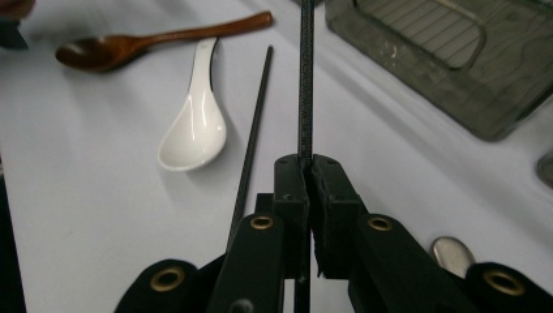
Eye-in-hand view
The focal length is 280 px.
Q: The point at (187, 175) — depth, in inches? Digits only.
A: 7.1
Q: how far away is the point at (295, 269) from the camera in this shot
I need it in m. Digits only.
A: 0.076
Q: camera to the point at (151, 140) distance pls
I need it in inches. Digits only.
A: 7.9
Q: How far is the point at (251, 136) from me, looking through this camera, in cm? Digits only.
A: 18.8
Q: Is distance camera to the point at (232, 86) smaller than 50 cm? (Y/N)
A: Y.
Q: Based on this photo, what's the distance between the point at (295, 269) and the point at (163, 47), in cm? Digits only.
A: 23.7
